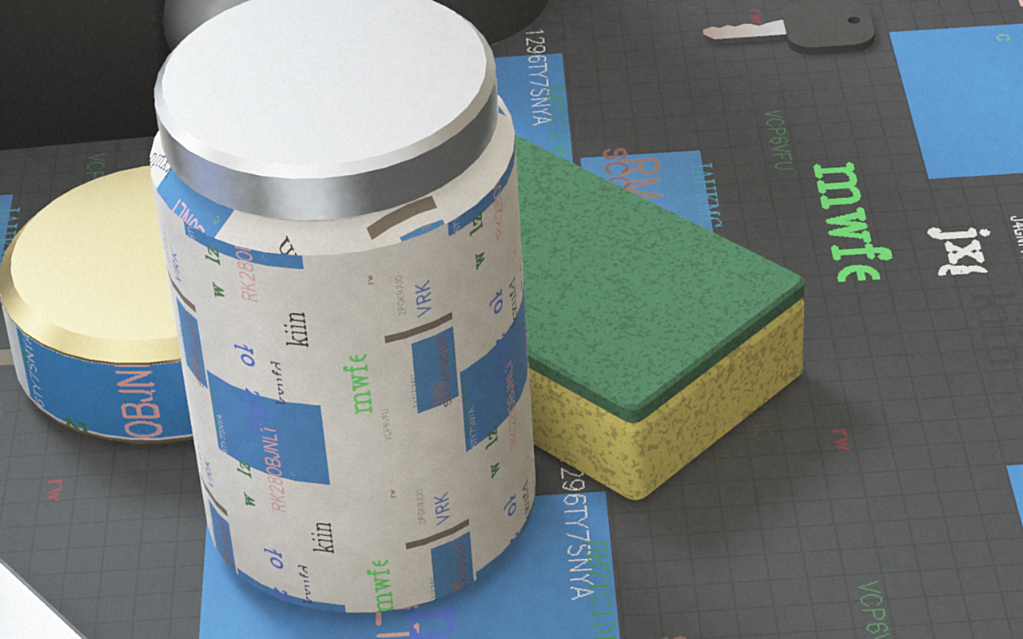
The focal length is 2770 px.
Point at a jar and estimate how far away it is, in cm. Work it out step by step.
Location: (348, 297)
Edge pixels: (174, 314), (523, 293)
Apparent size = sqrt((523 - 174)^2 + (314 - 293)^2) = 350 px
Real size: about 8.1 cm
Distance from the camera = focal length * real size / apparent size = 2770 * 8.1 / 350 = 64.1 cm
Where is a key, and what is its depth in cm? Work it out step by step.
Location: (809, 28)
Edge pixels: (710, 27), (873, 27)
Apparent size = 873 - 710 = 163 px
Real size: about 5.0 cm
Distance from the camera = focal length * real size / apparent size = 2770 * 5.0 / 163 = 85.0 cm
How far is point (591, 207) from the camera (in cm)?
74.0
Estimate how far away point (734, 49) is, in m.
0.85
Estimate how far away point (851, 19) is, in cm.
86.1
